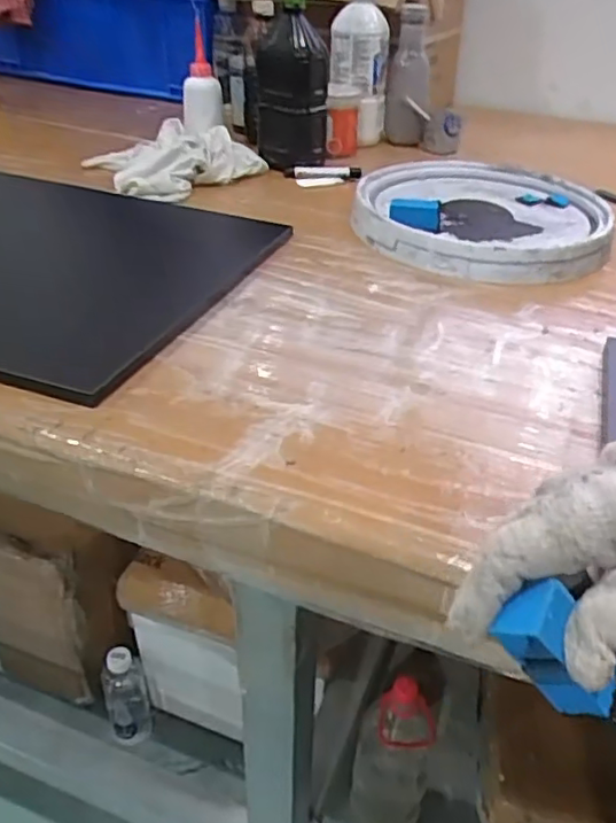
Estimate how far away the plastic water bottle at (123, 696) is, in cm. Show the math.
Edge pixels: (116, 646), (136, 745)
Physical size ≈ 15.3 cm
Size in pixels = √((136 − 116)² + (745 − 646)²) = 101 px
Focal length ≈ 690 px
Distance from the camera = focal length × physical size ÷ size in pixels = 690 × 15.3 ÷ 101 = 104.5 cm
